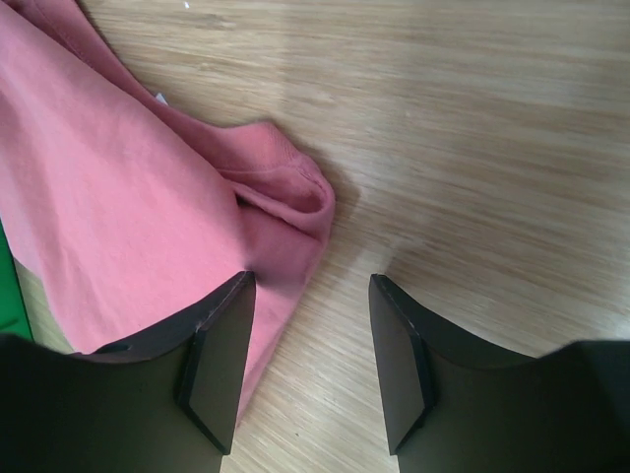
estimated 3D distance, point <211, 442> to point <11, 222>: 28.6 cm
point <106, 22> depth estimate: 19.3 cm
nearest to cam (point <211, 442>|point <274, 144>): point <211, 442>
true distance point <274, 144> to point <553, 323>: 11.6 cm
